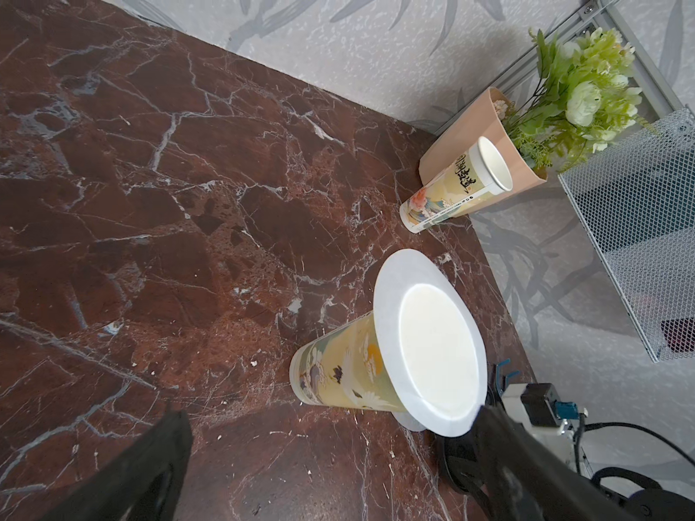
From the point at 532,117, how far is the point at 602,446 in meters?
0.664

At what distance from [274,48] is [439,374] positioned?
52.0 cm

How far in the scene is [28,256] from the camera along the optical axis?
0.211 meters

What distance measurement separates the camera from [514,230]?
0.760m

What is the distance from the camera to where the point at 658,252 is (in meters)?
0.521

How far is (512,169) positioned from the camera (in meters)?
0.537

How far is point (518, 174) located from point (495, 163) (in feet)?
0.345

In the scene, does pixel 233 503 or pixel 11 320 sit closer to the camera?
pixel 11 320

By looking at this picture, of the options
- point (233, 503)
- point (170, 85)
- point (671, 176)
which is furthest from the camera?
point (671, 176)

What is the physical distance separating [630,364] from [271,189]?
2.522 feet

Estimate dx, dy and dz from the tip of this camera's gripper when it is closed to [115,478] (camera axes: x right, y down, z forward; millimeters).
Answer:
(-48, -4, -32)

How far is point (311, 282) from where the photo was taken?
0.373m

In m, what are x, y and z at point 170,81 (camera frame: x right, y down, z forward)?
(-0.216, -0.204, 0.344)

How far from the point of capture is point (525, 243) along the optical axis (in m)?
0.742

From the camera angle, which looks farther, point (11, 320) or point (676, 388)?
point (676, 388)

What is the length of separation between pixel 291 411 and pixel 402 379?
0.173 meters

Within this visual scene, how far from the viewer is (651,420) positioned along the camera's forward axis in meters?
0.606

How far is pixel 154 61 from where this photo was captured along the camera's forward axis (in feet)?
1.114

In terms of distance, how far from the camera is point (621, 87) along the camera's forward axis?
490 millimetres

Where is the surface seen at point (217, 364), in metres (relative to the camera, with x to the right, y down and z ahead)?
(-0.123, 0.092, 0.270)

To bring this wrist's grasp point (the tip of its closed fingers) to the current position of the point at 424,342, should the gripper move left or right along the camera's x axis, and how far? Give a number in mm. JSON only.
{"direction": "right", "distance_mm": 56}

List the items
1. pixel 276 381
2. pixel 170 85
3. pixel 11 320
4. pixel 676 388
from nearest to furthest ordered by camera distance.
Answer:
1. pixel 11 320
2. pixel 276 381
3. pixel 170 85
4. pixel 676 388

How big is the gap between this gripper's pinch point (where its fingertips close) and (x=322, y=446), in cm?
25.1

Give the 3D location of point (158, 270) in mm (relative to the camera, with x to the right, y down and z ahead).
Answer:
(-177, 9, 265)

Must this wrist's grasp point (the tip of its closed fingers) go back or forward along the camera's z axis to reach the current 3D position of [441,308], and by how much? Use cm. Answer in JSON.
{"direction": "forward", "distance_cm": 13.3}

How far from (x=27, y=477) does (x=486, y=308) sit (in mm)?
688
